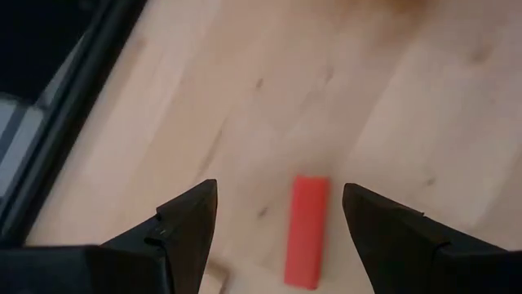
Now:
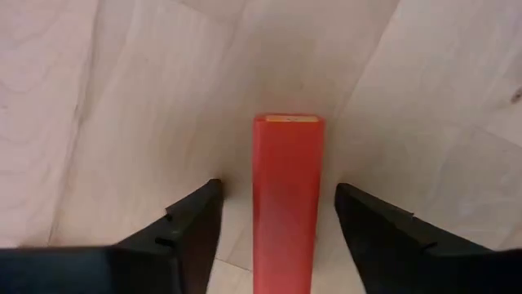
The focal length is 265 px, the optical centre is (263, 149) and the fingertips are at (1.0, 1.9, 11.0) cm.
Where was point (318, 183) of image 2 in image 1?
[323, 217]
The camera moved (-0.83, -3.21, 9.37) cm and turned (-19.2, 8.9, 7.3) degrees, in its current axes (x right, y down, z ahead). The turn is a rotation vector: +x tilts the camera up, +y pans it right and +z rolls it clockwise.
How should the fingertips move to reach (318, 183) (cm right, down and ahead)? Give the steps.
Same point in image 1: (323, 217)
Lens distortion: small
Without the rotation = (323, 217) rotated by (19.2, -8.9, -7.3) degrees = (282, 121)
Parallax in y = 121 − 183 = -62 px
Pixels from centre = 121 − 149 = -28 px
Depth = (focal length × move down − pixels from centre × move ahead) / parallax = (265 × (-3.21) − (-28) × 9.37) / (-62) = (-850.65 − (-262.36)) / (-62) = -588.29 / (-62) = 9.5 cm
Right of the camera = (x − centre x) × depth / focal length = (318 − 263) × 9.5 / 265 = 2.0 cm
Down from the camera = (y − centre y) × depth / focal length = (183 − 149) × 9.5 / 265 = 1.2 cm
From the fingertips = (right, down, depth) − fingertips = (2.0, 1.2, 9.5) − (1.0, 1.9, 11.0) = (1.0, -0.7, -1.5) cm
Between the fingers? maybe
